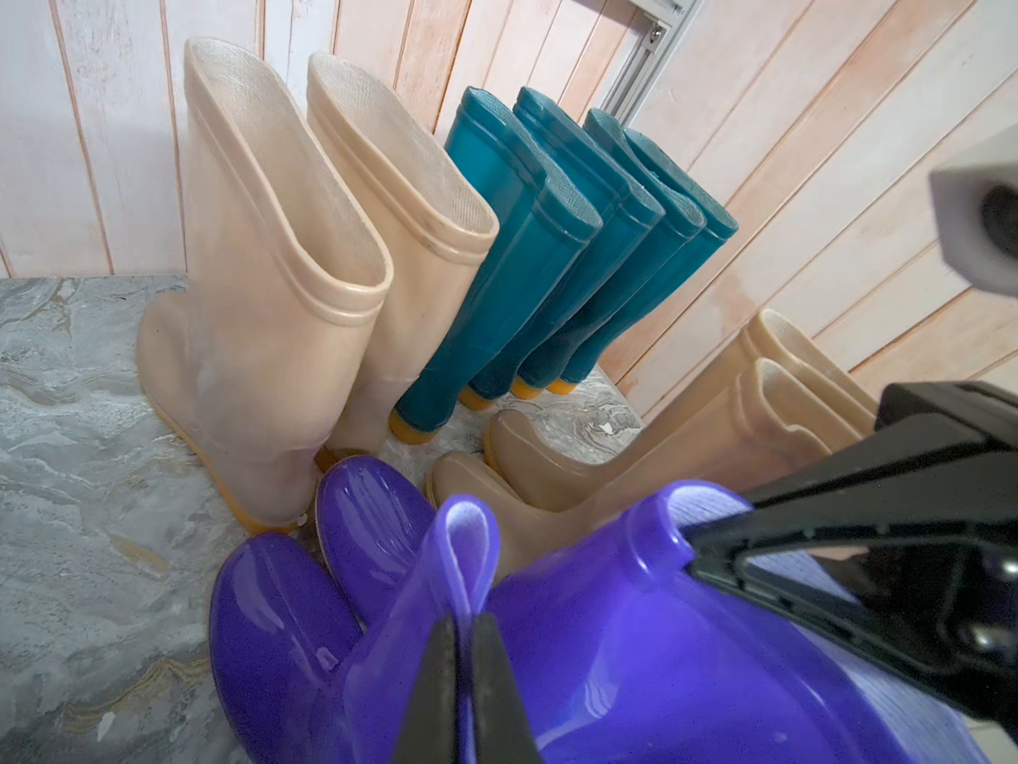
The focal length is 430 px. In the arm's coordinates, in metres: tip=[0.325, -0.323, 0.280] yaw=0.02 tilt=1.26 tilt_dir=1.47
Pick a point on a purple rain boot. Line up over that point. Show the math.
Purple rain boot: at (311, 682)
Going straight down, the gripper lands at: (313, 758)
Error right in the image ≈ -0.015 m
Error up in the image ≈ 0.026 m
Image right, in the arm's axes = (cos(yaw), sin(yaw)) = (cos(0.02), sin(0.02)) = (1.000, 0.020)
Image up, in the arm's axes = (-sin(yaw), cos(yaw)) = (-0.020, 1.000)
Move = error right × image right + error up × image up = -0.015 × (1.000, 0.020) + 0.026 × (-0.020, 1.000) = (-0.016, 0.026) m
New position = tip + move = (0.325, -0.323) + (-0.016, 0.026) = (0.309, -0.297) m
Length of the move = √((-0.016)² + 0.026²) = 0.031 m
Lined up before moving (within 0.02 m)? 0.031 ≥ 0.02, so no
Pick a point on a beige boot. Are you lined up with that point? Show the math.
Beige boot: at (247, 348)
Going straight down, the gripper lands at: (313, 758)
Error right in the image ≈ -0.087 m
Error up in the image ≈ 0.132 m
Image right, in the arm's axes = (cos(yaw), sin(yaw)) = (cos(0.02), sin(0.02)) = (1.000, 0.020)
Image up, in the arm's axes = (-sin(yaw), cos(yaw)) = (-0.020, 1.000)
Move = error right × image right + error up × image up = -0.087 × (1.000, 0.020) + 0.132 × (-0.020, 1.000) = (-0.090, 0.130) m
New position = tip + move = (0.325, -0.323) + (-0.090, 0.130) = (0.235, -0.193) m
Length of the move = √((-0.090)² + 0.130²) = 0.158 m
Lined up (within 0.02 m)? 0.158 ≥ 0.02, so no
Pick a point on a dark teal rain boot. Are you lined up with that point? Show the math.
Dark teal rain boot: at (548, 218)
Going straight down, the gripper lands at: (313, 758)
Error right in the image ≈ 0.058 m
Error up in the image ≈ 0.232 m
Image right, in the arm's axes = (cos(yaw), sin(yaw)) = (cos(0.02), sin(0.02)) = (1.000, 0.020)
Image up, in the arm's axes = (-sin(yaw), cos(yaw)) = (-0.020, 1.000)
Move = error right × image right + error up × image up = 0.058 × (1.000, 0.020) + 0.232 × (-0.020, 1.000) = (0.053, 0.233) m
New position = tip + move = (0.325, -0.323) + (0.053, 0.233) = (0.378, -0.090) m
Length of the move = √(0.053² + 0.233²) = 0.239 m
Lined up (within 0.02 m)? 0.239 ≥ 0.02, so no
